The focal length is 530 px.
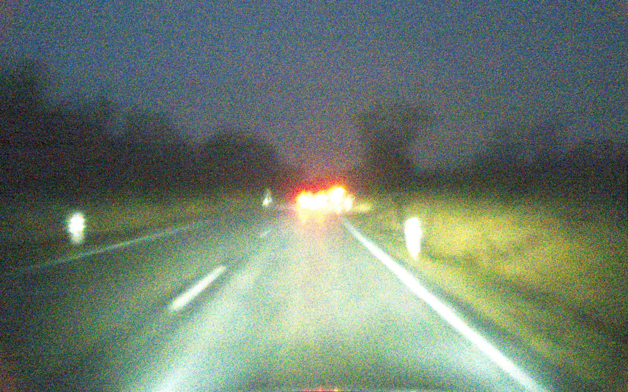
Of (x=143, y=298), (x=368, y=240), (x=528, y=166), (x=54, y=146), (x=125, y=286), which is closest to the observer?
(x=143, y=298)

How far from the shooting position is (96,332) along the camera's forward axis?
5.76 metres

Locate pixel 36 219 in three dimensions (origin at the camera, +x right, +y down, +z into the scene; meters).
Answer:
(-9.92, 0.89, 18.52)

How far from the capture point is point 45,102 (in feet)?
89.1

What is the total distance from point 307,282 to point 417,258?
4.18 metres

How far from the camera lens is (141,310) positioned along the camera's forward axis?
22.5 ft

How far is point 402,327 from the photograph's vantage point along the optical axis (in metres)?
6.18

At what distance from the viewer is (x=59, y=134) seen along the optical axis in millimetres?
23857

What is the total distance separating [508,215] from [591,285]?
8.46 m

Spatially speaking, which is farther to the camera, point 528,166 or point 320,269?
point 528,166

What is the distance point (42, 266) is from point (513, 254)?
10849 millimetres

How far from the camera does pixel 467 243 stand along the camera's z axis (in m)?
17.1

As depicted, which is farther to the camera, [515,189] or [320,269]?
[515,189]

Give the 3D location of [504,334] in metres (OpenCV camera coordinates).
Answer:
(2.09, 1.53, 5.96)

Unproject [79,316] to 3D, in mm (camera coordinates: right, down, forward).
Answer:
(-2936, 1447, 6484)

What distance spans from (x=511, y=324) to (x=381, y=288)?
2.79 meters

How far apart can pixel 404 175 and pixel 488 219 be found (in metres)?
41.3

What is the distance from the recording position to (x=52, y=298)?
7.63 meters

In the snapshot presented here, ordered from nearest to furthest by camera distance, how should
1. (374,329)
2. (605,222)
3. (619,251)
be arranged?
(374,329), (619,251), (605,222)

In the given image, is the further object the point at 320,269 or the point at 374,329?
the point at 320,269

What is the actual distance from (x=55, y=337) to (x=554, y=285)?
8598mm

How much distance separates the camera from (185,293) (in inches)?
312

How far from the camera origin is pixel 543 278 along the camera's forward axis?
10.5 meters
